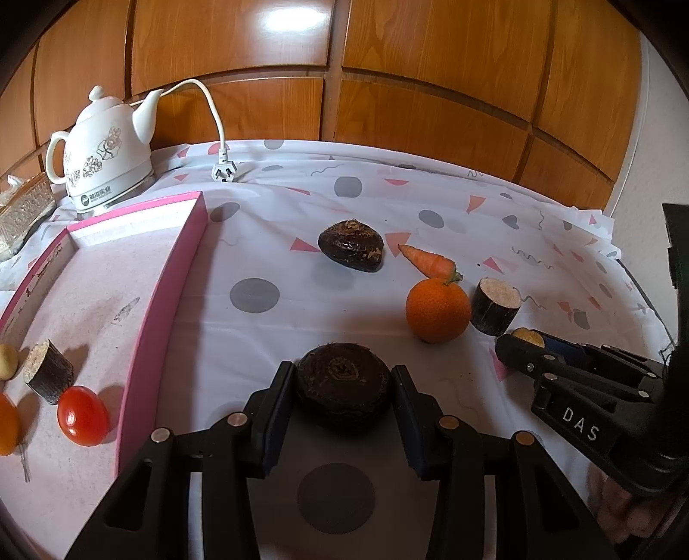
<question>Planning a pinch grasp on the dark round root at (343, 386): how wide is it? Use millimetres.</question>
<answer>39 millimeters wide.</answer>
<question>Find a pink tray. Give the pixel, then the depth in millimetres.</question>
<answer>(142, 344), 90 millimeters</answer>
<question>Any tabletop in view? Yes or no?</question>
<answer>yes</answer>
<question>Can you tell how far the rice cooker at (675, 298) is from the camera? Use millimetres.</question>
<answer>I can't find the rice cooker in this picture.</answer>
